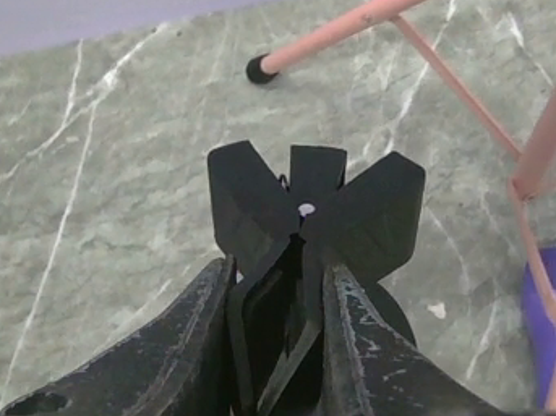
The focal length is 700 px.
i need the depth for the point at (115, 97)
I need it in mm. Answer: 529 mm
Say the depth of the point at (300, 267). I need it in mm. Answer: 145 mm
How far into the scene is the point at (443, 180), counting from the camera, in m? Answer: 0.479 m
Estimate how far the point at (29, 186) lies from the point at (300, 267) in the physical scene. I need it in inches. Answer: 15.9 in
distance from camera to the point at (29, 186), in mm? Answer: 505 mm
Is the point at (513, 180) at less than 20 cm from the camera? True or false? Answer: False
